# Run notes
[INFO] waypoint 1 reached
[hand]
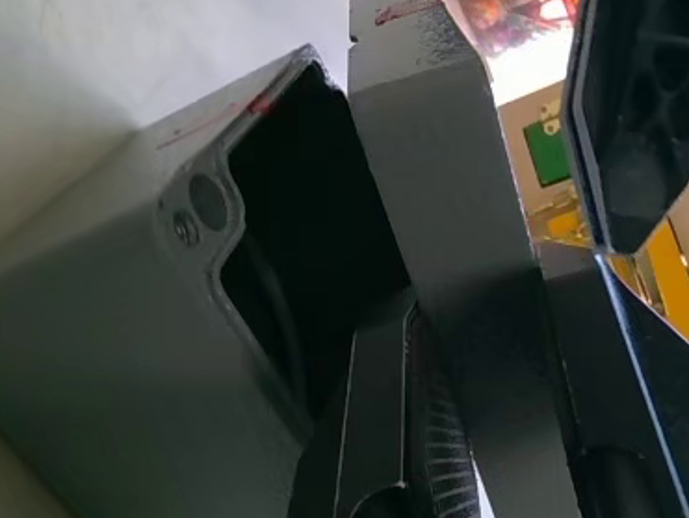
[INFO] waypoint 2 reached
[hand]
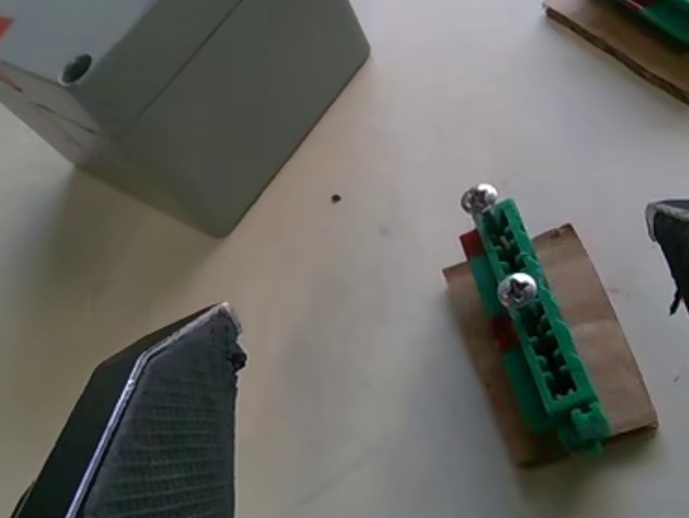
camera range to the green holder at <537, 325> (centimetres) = 12.0
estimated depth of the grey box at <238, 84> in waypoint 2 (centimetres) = 16.9
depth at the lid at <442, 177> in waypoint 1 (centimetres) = 8.1
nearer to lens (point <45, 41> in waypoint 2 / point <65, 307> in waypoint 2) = point <45, 41> in waypoint 2
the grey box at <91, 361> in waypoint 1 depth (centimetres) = 9.6
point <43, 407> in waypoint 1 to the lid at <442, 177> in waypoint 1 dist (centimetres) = 6.2
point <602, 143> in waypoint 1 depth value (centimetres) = 11.8
